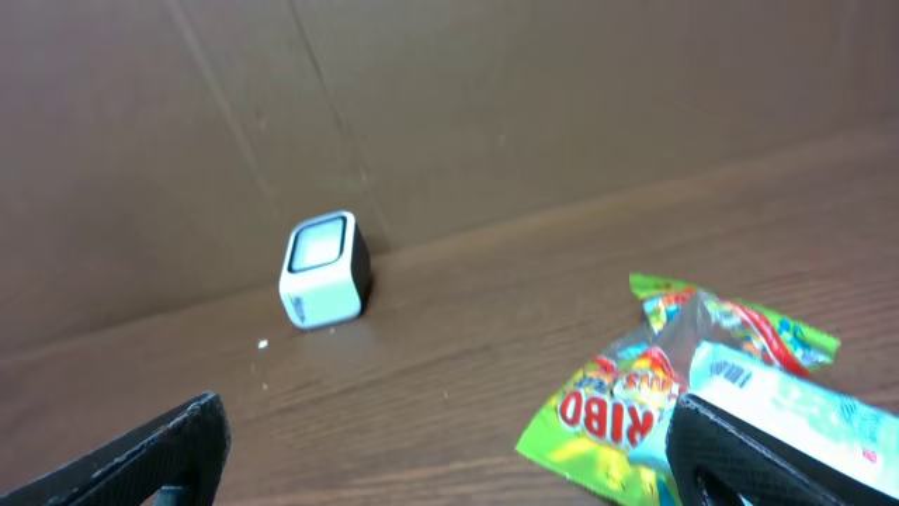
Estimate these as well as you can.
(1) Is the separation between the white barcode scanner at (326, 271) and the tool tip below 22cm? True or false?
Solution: false
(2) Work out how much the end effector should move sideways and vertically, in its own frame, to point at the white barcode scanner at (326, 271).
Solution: 13.5cm left; 16.1cm down
